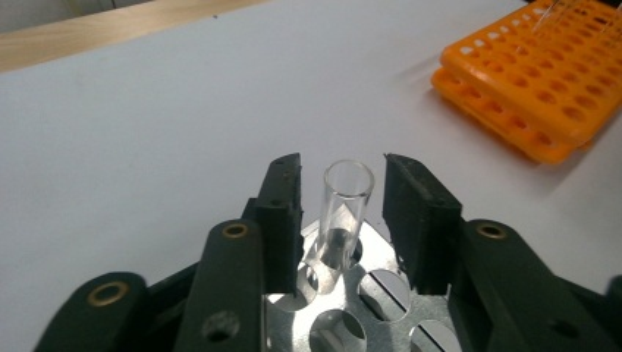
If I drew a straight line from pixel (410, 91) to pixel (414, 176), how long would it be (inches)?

9.3 in

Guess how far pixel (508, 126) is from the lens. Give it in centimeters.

25.6 cm

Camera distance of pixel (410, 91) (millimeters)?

303 mm

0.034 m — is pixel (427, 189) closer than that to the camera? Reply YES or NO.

NO

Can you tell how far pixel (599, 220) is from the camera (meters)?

0.236 m

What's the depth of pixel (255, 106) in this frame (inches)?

10.7 in

